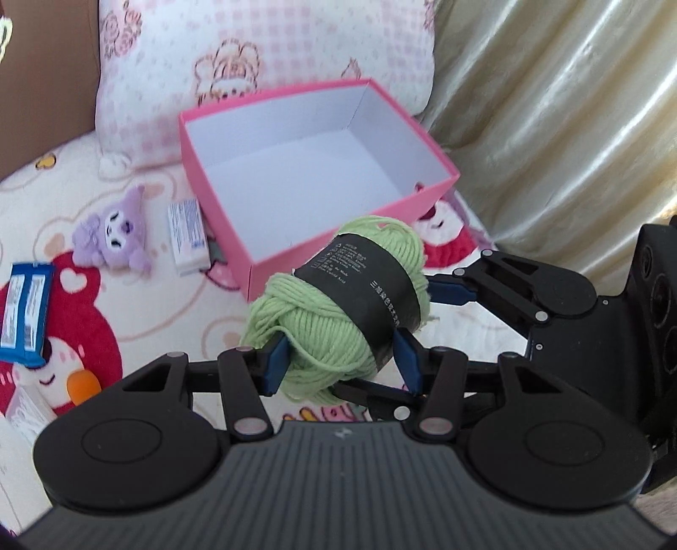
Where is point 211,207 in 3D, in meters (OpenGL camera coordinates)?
(-0.125, 0.054, -0.282)

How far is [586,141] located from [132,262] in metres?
0.753

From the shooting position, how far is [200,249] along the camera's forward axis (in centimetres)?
31.6

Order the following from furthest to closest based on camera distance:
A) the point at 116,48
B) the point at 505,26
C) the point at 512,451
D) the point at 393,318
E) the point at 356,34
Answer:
the point at 505,26 > the point at 356,34 > the point at 116,48 > the point at 393,318 > the point at 512,451

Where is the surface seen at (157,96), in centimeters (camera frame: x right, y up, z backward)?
(-22.3, 20.1, -29.5)

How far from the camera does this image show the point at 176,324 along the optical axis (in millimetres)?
291

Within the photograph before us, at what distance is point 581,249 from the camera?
1.809 feet

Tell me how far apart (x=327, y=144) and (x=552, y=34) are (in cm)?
55.7

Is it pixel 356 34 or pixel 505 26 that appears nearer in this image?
pixel 356 34

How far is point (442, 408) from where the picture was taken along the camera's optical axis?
64 millimetres

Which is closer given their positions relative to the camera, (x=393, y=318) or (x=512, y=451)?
(x=512, y=451)

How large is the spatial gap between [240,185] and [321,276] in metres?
0.294

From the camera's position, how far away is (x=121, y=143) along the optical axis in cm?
30.1

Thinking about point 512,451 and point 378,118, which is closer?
point 512,451

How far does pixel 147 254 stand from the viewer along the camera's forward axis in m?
0.308

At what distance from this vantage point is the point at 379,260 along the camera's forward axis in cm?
14.1

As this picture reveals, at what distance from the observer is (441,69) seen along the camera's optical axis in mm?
658

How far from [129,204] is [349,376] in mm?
313

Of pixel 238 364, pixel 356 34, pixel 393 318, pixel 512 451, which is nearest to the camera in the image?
pixel 512 451

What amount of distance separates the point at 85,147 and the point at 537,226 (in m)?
0.839

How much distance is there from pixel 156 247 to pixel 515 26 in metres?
0.812

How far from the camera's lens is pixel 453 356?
0.297ft

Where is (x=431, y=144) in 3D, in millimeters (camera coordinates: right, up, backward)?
(114, 152, -374)
